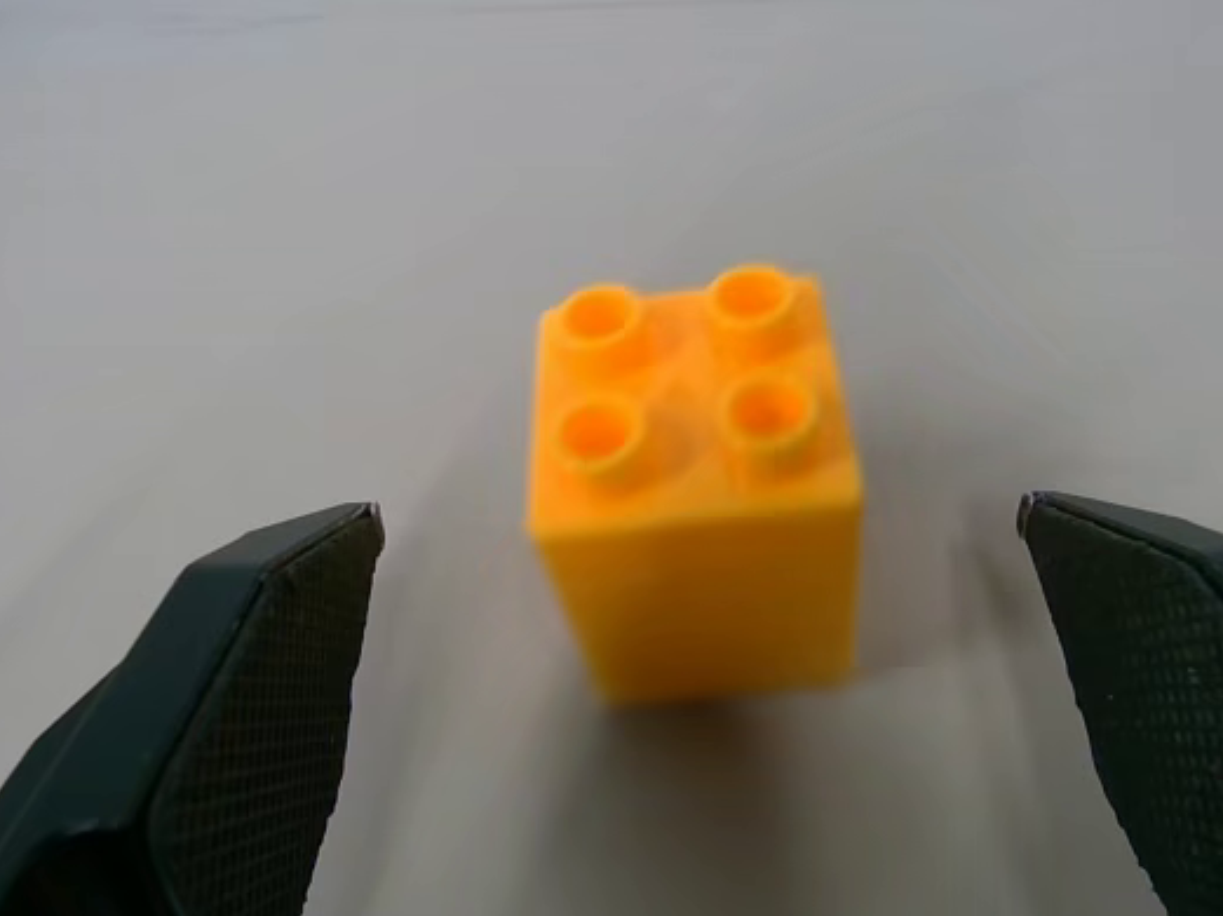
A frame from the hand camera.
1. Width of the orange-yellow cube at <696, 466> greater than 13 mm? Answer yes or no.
yes
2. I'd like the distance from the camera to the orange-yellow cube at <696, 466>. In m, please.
0.086
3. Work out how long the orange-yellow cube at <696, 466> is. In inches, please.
1.8
